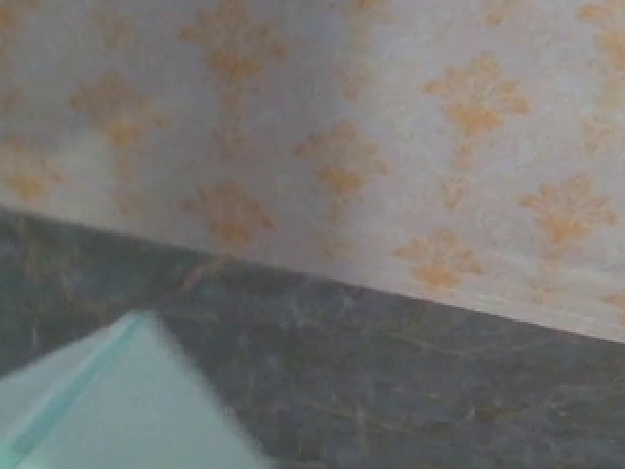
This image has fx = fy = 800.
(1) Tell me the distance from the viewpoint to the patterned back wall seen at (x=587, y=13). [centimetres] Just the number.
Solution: 40.4
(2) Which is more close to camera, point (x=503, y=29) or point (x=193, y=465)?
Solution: point (x=193, y=465)
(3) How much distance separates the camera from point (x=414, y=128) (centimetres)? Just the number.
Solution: 47.1
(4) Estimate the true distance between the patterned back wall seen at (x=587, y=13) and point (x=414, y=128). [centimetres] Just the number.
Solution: 11.9
